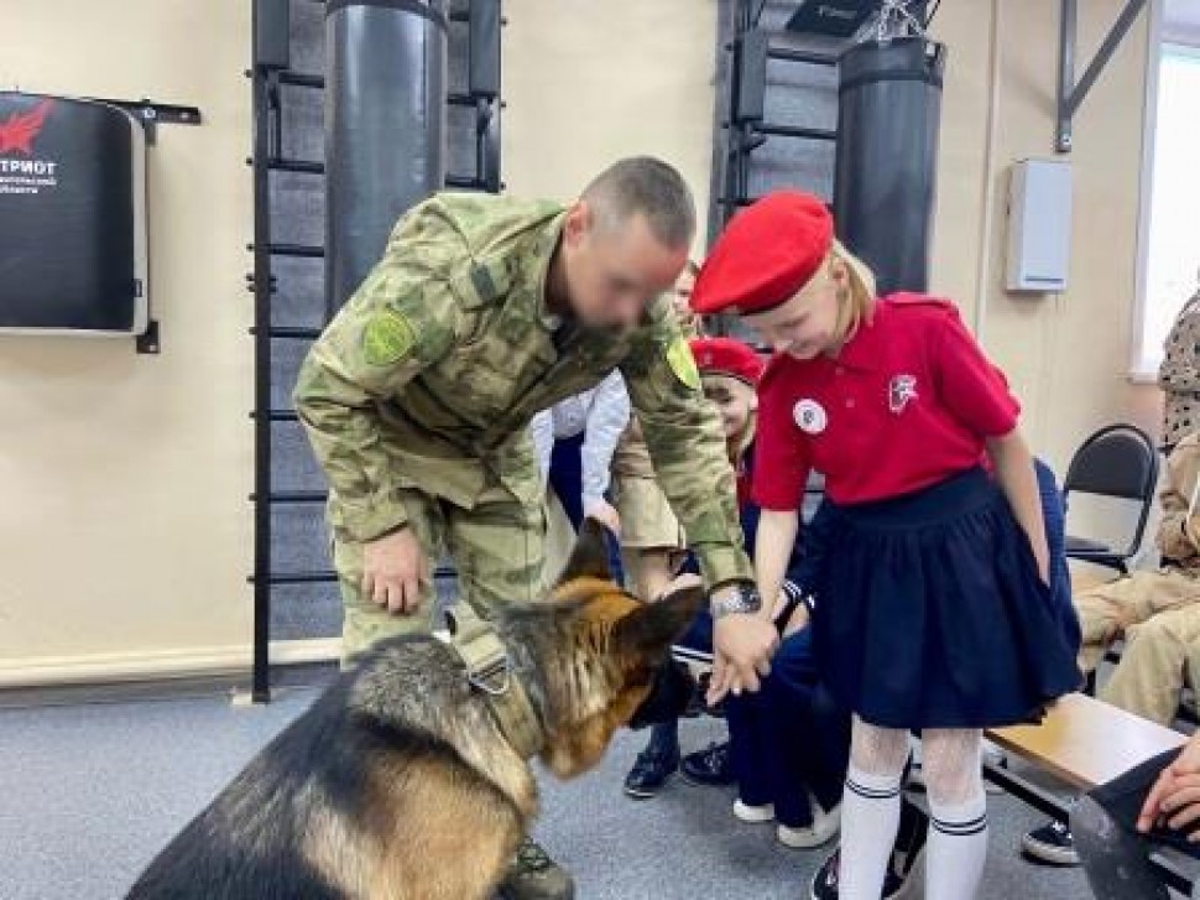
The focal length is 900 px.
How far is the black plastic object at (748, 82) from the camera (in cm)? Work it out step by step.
Endpoints: (752, 29), (747, 123)
Actual size ≈ 34.6 cm
Size in the image = √((752 − 747)² + (123 − 29)²) = 94 px
Depth = focal length × actual size ÷ size in the image = 900 × 34.6 ÷ 94 = 331.3 cm
